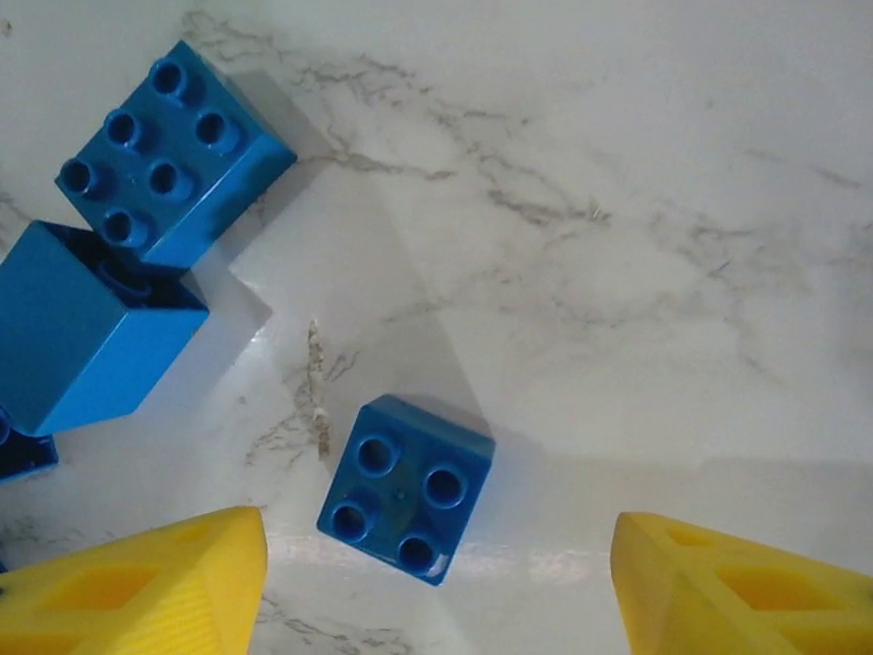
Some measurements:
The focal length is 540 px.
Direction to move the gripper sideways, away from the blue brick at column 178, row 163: right.
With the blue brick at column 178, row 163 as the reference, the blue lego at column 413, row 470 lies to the right in the picture.
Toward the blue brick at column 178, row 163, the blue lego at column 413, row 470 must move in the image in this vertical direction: up.
